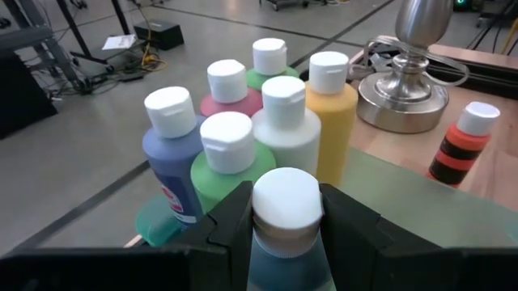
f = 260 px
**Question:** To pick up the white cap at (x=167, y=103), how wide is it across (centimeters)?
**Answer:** 2.6 centimeters

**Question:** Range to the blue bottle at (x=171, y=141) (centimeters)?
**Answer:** 16.2 centimeters

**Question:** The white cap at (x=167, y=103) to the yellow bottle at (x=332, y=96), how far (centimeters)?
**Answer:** 11.3 centimeters

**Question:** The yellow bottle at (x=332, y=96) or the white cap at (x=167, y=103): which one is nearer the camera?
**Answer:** the white cap

